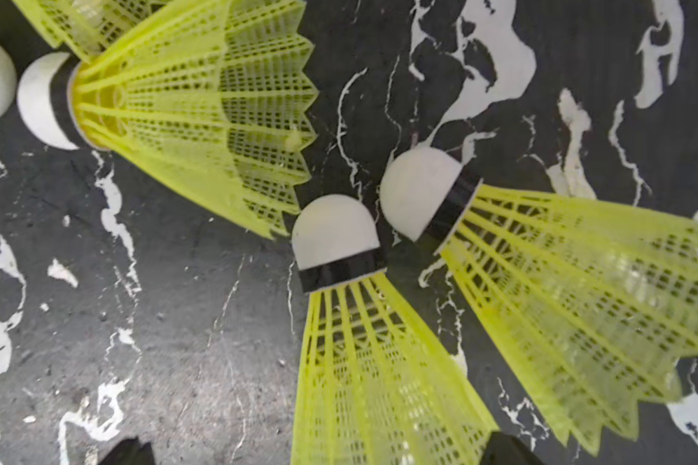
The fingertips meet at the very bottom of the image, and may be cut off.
To reach the shuttlecock at <394, 425>, the hand has to go right.
The remaining forward travel before the fingers are even with the shuttlecock at <394, 425> is 18 mm.
